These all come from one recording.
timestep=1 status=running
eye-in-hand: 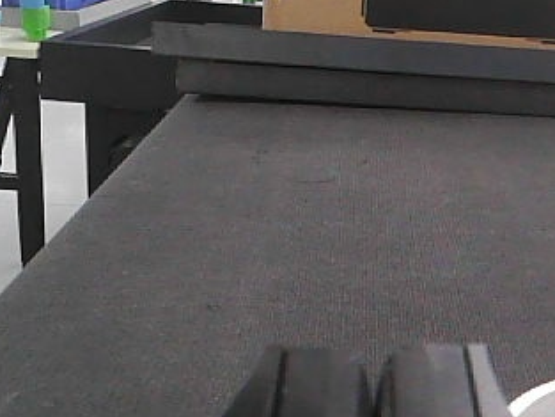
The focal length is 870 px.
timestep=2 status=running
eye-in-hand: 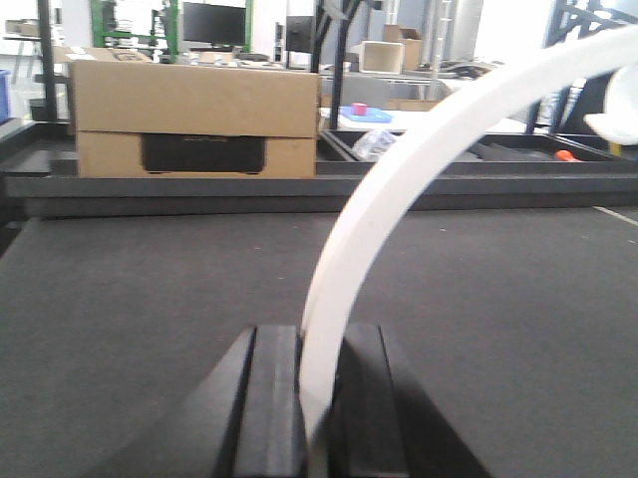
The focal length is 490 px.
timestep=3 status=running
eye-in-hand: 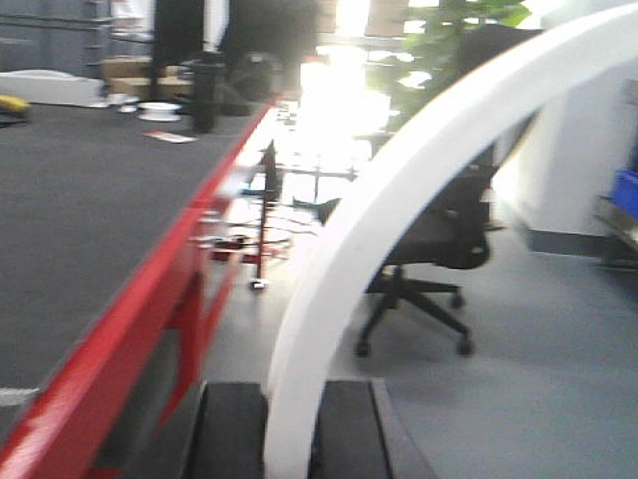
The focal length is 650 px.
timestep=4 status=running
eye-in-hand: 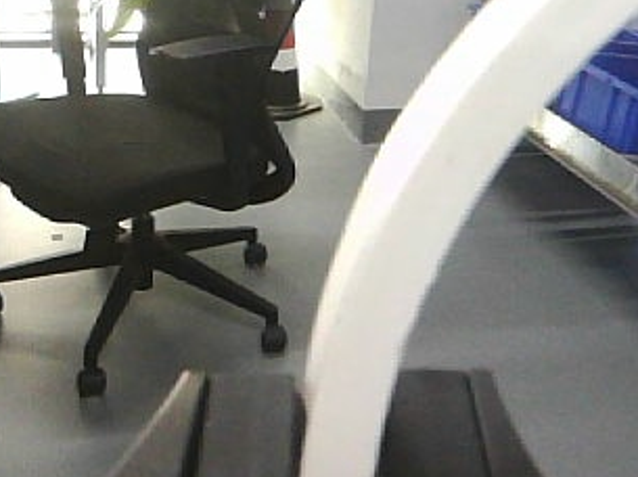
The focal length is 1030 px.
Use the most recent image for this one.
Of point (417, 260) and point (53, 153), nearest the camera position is point (417, 260).
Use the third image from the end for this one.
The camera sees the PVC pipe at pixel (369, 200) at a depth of 94 millimeters.
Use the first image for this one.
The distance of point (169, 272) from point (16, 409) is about 152 millimeters.
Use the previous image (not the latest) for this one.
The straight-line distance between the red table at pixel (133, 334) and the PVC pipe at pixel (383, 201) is 732 millimeters.
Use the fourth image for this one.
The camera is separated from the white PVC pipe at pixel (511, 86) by 85 millimeters.
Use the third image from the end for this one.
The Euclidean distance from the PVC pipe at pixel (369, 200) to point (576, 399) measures 585 millimeters.
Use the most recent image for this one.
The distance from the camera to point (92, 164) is 1884 millimeters.
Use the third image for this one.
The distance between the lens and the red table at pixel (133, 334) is 777 millimeters.
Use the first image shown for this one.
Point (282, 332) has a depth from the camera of 480 millimeters.
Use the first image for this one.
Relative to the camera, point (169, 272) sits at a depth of 549 millimeters.
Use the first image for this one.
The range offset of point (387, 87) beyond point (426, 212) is 280 millimeters.
